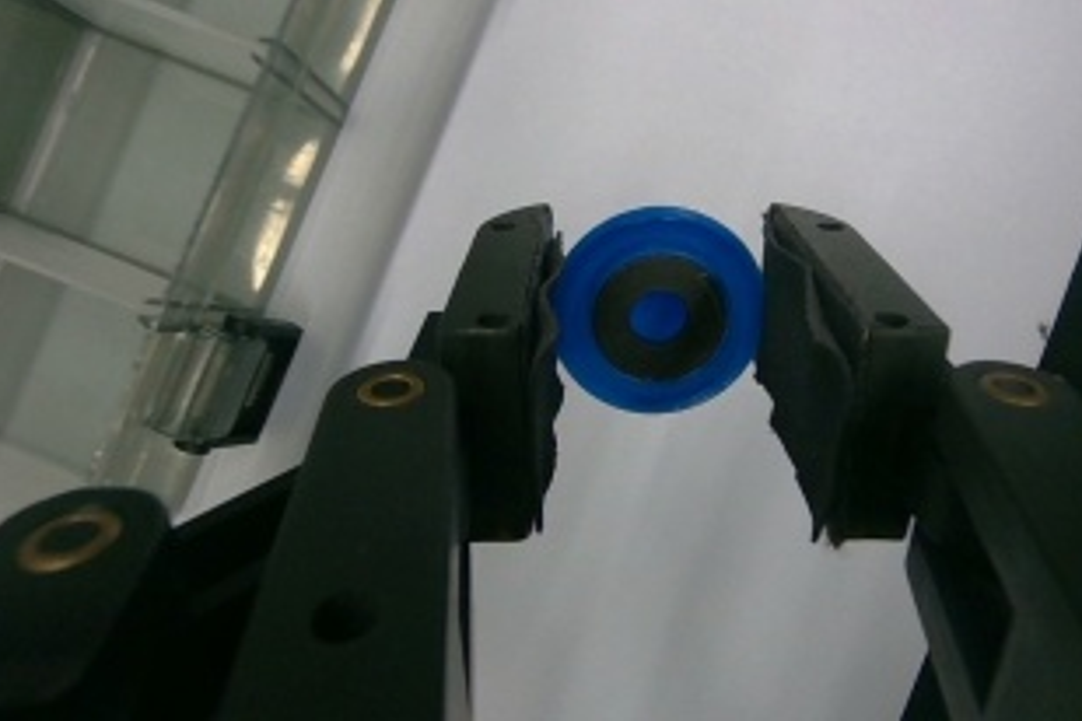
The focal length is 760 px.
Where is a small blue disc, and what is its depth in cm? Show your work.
Location: (656, 295)
Opposite edges: (658, 208), (658, 411)
Span in pixels = 411 - 208 = 203 px
Real span ~ 2.6 cm
Depth = focal length * real span / span in pixels = 760 * 2.6 / 203 = 9.7 cm
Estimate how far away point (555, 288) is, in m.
0.095
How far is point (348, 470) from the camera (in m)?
0.061
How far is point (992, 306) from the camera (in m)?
0.168
